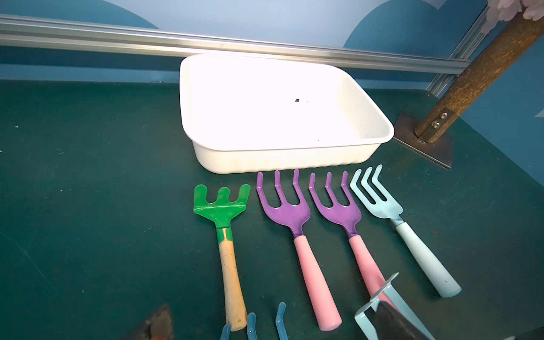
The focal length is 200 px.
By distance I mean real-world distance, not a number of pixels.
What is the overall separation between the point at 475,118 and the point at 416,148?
12.74 inches

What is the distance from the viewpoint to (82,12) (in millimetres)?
361

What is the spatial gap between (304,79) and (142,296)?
456mm

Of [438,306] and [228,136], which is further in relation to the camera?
[228,136]

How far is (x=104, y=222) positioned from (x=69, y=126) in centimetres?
17.6

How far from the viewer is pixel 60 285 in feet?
0.641

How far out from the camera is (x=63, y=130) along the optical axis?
1.008 ft

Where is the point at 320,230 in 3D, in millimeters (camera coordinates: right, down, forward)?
(68, 80, 281)

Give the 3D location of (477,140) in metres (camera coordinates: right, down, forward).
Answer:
(0.515, -0.069, 0.509)

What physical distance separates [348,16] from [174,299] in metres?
0.591

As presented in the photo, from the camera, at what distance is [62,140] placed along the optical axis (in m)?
0.297

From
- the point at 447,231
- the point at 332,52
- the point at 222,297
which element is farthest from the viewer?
the point at 332,52

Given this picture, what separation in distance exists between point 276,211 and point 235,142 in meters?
0.137

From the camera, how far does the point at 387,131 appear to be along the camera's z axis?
347mm

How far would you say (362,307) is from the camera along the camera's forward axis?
0.225m

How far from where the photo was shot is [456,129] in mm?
520

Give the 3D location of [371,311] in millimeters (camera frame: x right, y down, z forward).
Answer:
(113, 151, 221)

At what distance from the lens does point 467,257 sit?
0.297 m

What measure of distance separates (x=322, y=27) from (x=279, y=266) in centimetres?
48.8

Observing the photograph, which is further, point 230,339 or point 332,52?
point 332,52

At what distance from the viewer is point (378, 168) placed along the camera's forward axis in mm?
345

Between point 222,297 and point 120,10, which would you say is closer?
point 222,297

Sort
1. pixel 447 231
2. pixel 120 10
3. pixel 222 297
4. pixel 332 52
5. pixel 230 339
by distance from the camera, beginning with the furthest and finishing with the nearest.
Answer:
pixel 332 52, pixel 120 10, pixel 447 231, pixel 222 297, pixel 230 339
